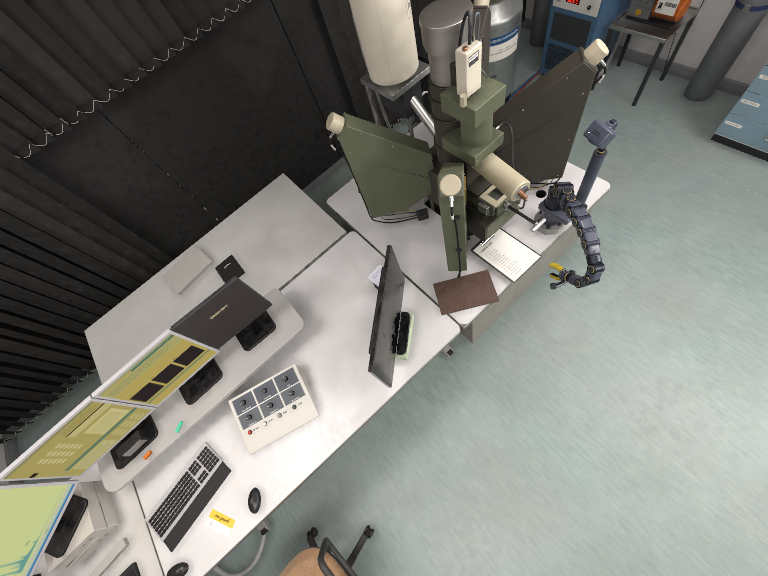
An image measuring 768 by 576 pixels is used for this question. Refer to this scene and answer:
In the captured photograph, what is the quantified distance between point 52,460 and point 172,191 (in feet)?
6.344

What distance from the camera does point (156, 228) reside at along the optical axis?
2.794 metres

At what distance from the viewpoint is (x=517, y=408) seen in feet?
7.497

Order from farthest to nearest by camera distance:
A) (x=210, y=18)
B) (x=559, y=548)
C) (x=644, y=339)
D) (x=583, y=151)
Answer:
1. (x=583, y=151)
2. (x=644, y=339)
3. (x=210, y=18)
4. (x=559, y=548)

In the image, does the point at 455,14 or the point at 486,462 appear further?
the point at 486,462

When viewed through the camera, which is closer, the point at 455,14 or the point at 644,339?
the point at 455,14

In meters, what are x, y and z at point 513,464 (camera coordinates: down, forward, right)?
(1.113, 2.155, 0.817)

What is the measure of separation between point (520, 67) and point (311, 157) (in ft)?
8.100

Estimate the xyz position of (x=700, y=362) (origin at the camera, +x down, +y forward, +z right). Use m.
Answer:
(0.471, 2.160, 2.001)

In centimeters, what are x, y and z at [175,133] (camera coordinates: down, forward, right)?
(-111.1, 245.7, -149.9)

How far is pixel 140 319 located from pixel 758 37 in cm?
503.9

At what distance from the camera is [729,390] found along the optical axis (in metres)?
2.065

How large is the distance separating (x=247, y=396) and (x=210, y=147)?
6.461 feet

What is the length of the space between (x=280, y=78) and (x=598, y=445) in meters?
3.420

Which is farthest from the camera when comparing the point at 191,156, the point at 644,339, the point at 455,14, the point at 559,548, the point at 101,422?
the point at 191,156

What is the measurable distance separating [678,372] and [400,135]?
2252 mm

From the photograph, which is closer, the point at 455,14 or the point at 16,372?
the point at 455,14

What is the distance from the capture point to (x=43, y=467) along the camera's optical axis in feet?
4.978

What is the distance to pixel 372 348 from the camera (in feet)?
4.600

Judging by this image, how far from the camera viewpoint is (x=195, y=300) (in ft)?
7.706

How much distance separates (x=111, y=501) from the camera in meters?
1.858

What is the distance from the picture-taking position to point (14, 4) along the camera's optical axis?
1595mm

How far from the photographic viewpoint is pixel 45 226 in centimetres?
221.3
